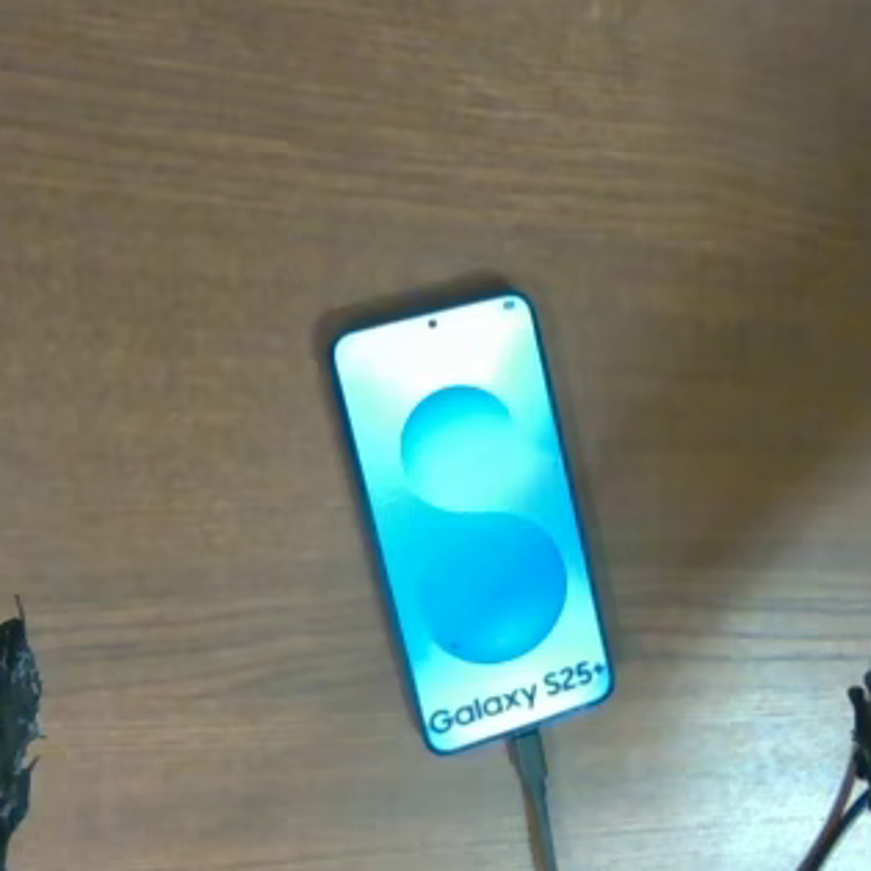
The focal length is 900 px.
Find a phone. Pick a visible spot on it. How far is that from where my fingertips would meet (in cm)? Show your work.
Where the fingertips would meet: at (457, 703), depth ≈ 9.5 cm
Phone: at (443, 382), depth ≈ 31.5 cm
Forward = object depth - fingertip depth = 31.5 - 9.5 = 22.0 cm
Right of the fingertips ≈ -0.7 cm
Down from the fingertips ≈ -3.5 cm
Straight-line distance = √(forward² + right² + down²) = √(22.0² + (-0.7)² + (-3.5)²) = 22.3 cm
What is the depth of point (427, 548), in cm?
31.8
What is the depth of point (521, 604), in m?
0.327
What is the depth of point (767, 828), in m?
0.371
